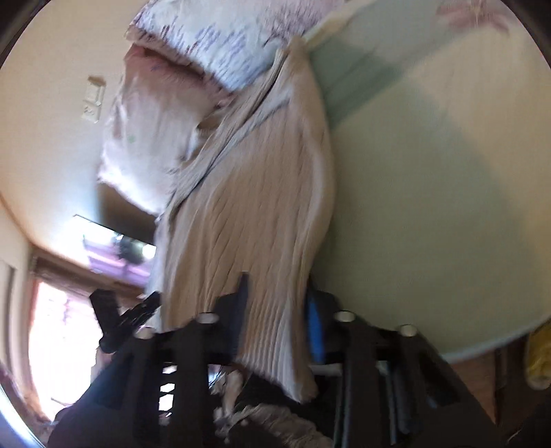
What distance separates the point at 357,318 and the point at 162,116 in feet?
1.797

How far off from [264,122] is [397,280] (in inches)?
7.86

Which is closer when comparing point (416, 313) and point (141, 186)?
point (416, 313)

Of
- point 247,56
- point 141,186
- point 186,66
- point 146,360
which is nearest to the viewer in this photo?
point 146,360

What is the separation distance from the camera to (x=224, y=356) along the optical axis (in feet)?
0.212

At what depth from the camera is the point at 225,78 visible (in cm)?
35.7

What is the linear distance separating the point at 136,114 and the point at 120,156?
0.159m

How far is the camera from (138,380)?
42 mm

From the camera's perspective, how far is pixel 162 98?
15.12 inches

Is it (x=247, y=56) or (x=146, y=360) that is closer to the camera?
(x=146, y=360)

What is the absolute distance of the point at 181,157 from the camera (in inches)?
19.81

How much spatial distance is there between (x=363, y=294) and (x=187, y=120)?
50.6 centimetres

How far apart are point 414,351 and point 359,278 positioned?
0.049 meters

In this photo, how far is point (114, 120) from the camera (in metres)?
0.385

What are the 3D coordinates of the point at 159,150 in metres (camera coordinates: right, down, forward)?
(-0.308, -0.202, 0.479)

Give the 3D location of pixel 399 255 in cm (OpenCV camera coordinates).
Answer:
(5.6, 1.3, 8.2)

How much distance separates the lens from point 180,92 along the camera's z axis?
388 mm

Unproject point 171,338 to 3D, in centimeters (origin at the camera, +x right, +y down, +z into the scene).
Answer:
(-4.1, 4.4, 6.7)

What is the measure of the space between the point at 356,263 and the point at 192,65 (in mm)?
526

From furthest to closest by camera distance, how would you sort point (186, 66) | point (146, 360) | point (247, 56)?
point (186, 66) → point (247, 56) → point (146, 360)

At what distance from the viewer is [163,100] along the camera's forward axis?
0.387 meters

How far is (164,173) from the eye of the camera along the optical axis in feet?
1.775

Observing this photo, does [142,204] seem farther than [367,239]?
Yes
